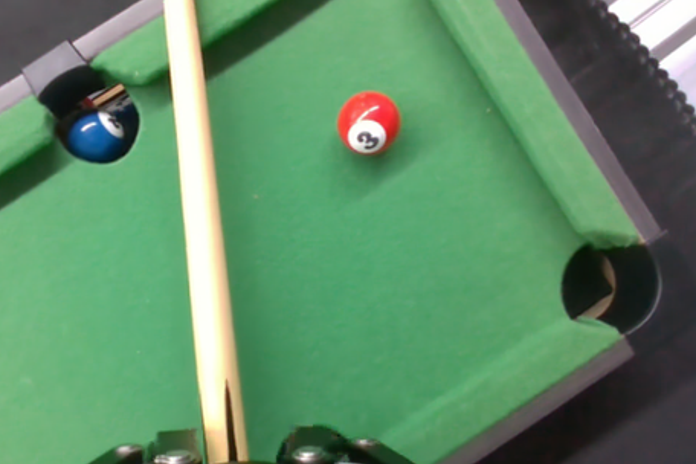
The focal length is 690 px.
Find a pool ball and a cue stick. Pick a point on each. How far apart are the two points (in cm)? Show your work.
Pool ball: pixel (368, 122), depth ~ 26.9 cm
Cue stick: pixel (219, 388), depth ~ 25.7 cm
Difference in the image plane ~ 11.7 cm
Depth difference = 26.9 - 25.7 = 1.2 cm
Straight-line distance = sqrt(difference in the image plane**2 + depth difference**2) = sqrt(11.7**2 + 1.2**2) = 11.8 cm
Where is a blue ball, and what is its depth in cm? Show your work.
Position in the image: (96, 133)
Opposite edges: (67, 137), (125, 137)
Size in the image = 125 - 67 = 58 px
Physical size ~ 2.4 cm
Depth = focal length * physical size / size in the image = 690 * 2.4 / 58 = 28.6 cm
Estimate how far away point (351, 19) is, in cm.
29.3
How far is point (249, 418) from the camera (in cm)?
29.0
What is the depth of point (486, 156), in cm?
29.5
